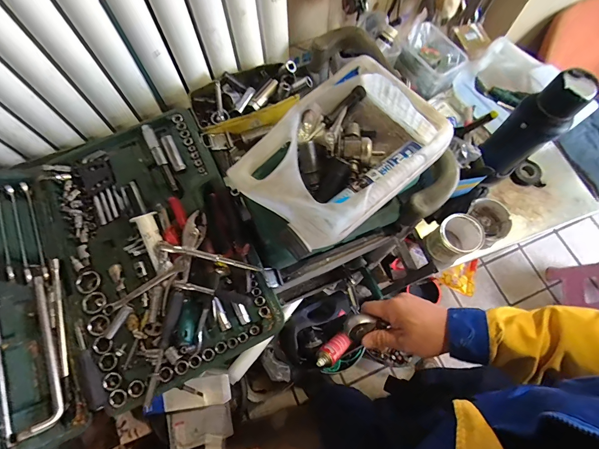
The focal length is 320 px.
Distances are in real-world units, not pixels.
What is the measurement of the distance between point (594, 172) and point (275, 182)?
4.159ft

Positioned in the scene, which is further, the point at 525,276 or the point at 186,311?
the point at 525,276

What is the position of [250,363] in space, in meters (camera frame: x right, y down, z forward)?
(-0.158, 0.446, 1.016)

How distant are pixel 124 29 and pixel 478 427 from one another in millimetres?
807

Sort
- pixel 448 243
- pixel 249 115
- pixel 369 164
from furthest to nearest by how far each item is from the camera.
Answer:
pixel 249 115
pixel 448 243
pixel 369 164

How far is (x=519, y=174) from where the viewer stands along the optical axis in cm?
74.8

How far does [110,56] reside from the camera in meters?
0.644

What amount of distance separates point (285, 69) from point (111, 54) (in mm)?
356

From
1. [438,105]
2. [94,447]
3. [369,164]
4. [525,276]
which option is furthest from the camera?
[525,276]

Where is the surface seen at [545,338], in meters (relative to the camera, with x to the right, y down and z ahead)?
(0.286, 0.133, 0.369)

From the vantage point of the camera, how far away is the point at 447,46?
78.8 cm

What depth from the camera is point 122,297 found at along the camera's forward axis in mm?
594

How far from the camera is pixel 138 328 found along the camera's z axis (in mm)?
570

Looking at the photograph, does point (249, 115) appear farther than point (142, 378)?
Yes

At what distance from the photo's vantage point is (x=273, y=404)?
1301 mm

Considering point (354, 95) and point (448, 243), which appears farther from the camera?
point (448, 243)

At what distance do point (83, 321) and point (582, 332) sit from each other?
2.454 feet

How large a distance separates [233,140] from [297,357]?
0.754m

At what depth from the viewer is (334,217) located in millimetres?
429

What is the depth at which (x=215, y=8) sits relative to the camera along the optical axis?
0.648 metres

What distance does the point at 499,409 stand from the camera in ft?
0.971

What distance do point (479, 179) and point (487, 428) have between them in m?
0.485

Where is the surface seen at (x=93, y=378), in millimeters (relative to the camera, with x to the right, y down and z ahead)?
(-349, 261, 537)
